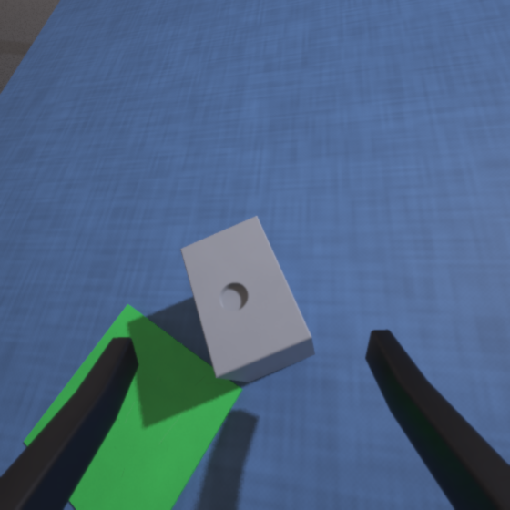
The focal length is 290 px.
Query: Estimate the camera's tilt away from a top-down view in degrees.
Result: 27
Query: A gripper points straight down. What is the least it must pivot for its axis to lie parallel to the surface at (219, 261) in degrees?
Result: 90
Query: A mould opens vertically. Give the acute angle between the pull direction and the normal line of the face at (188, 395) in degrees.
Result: 0
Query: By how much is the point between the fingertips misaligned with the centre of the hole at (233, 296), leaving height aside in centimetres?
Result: 3
